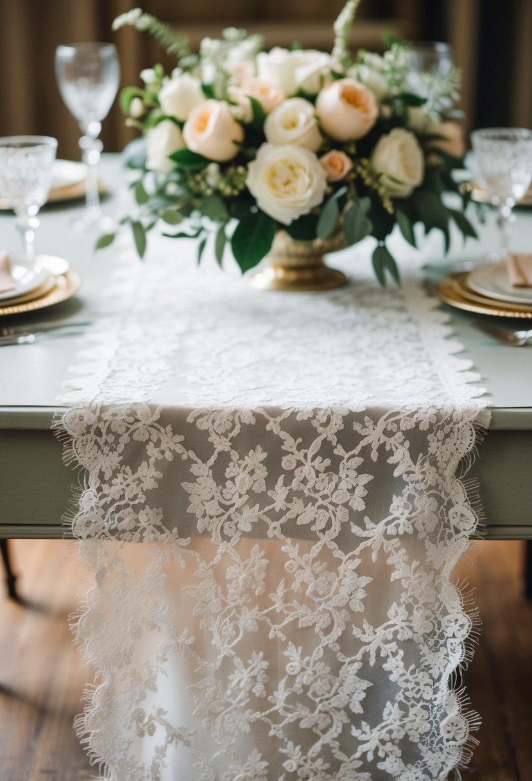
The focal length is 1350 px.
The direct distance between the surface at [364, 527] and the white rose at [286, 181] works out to 0.36 metres.
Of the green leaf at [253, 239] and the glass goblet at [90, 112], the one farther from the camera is the glass goblet.
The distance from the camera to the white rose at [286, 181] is 1.31 metres.
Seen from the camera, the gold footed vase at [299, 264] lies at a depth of 1.43 metres.
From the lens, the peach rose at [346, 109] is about 1.31 metres away.
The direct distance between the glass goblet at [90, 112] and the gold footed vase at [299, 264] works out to 0.43 metres.
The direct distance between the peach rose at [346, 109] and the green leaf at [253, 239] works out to 0.15 metres.
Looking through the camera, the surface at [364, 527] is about 1.15 metres away.
